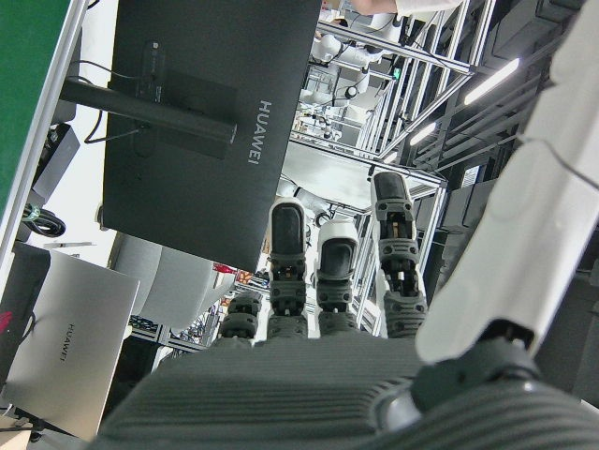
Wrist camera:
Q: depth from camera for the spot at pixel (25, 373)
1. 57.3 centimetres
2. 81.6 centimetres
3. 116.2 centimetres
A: 2. 81.6 centimetres
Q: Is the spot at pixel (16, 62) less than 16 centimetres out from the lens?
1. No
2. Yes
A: 1. No
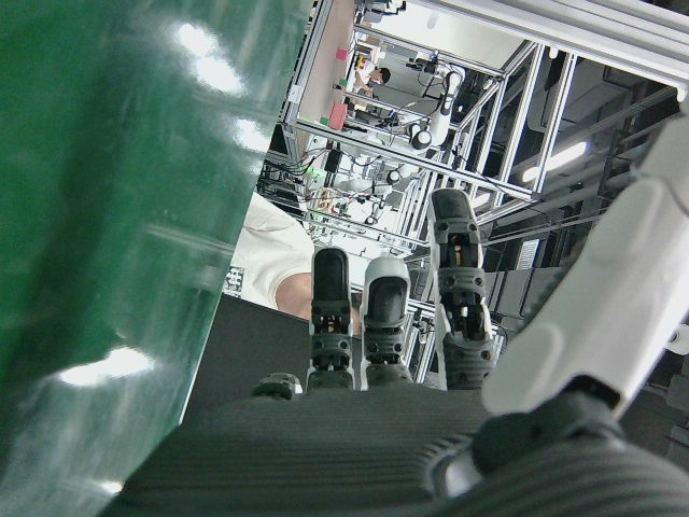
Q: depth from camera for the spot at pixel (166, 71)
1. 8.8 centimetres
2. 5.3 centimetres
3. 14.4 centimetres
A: 3. 14.4 centimetres
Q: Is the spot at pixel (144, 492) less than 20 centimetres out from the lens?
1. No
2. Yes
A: 2. Yes
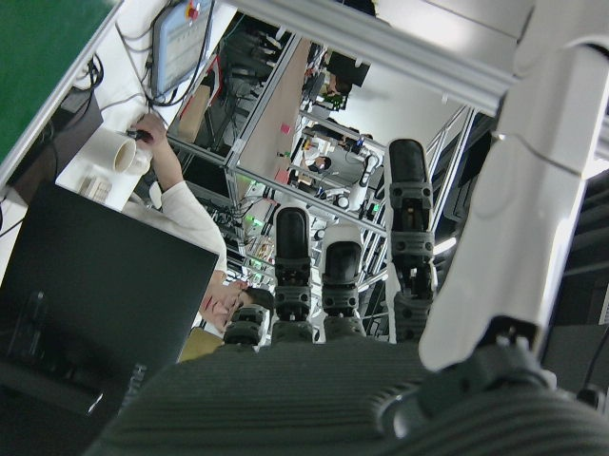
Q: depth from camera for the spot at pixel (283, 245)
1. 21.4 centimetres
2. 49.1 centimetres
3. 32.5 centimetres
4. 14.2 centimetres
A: 1. 21.4 centimetres
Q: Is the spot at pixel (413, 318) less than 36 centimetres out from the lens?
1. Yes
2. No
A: 1. Yes
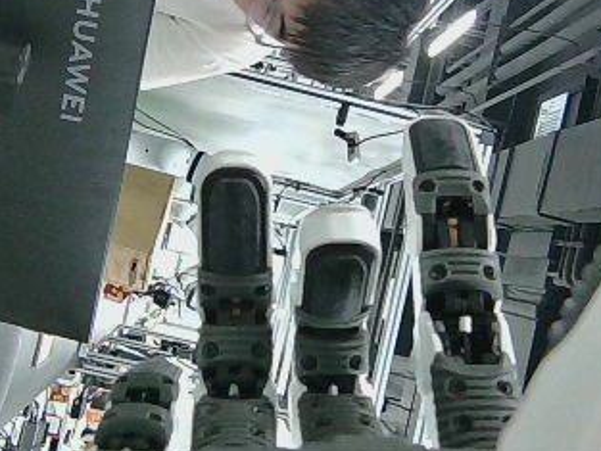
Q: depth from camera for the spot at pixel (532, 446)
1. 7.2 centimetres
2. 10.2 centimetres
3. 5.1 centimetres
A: 2. 10.2 centimetres
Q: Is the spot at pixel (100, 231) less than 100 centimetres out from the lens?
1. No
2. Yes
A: 2. Yes
